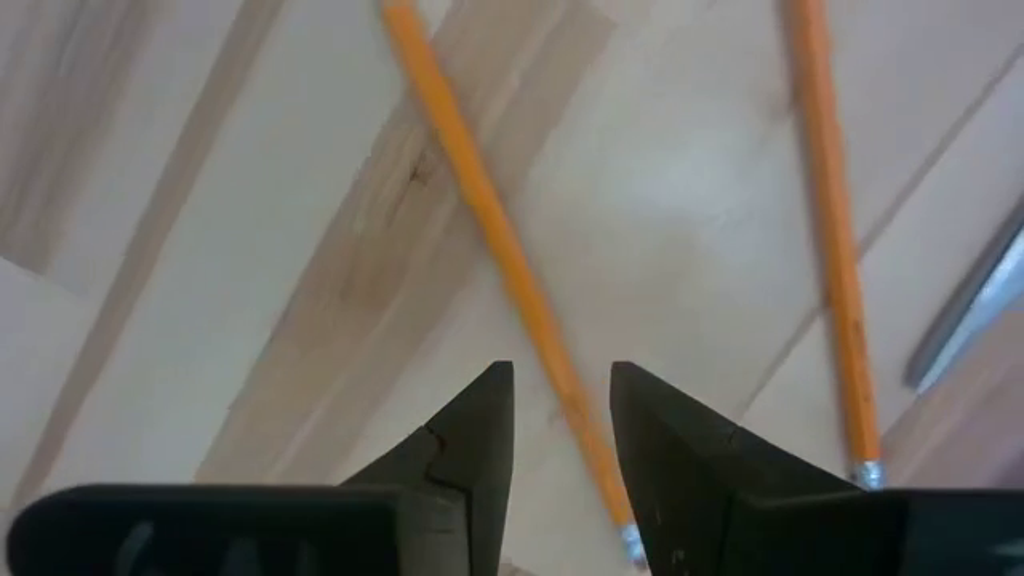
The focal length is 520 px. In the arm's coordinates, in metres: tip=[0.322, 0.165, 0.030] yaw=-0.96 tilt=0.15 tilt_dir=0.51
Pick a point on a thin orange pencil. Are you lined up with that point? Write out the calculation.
Thin orange pencil: pixel (498, 240)
Going straight down, the gripper lands at: (548, 327)
Gap right in the picture ~ -0.014 m
Gap up in the picture ~ 0.024 m
Picture right, in the arm's axes = (cos(yaw), sin(yaw)) = (cos(-0.96), sin(-0.96)) = (0.574, -0.819)
Picture up, in the arm's axes = (-sin(yaw), cos(yaw)) = (0.819, 0.574)
Move = gap right * picture right + gap up * picture up = -0.014 * (0.574, -0.819) + 0.024 * (0.819, 0.574) = (0.012, 0.025) m
Goal = tip + move = (0.322, 0.165) + (0.012, 0.025) = (0.334, 0.190) m
Distance to move = sqrt(0.012**2 + 0.025**2) = 0.028 m
Lined up (within 0.02 m)? 0.028 >= 0.02, so no
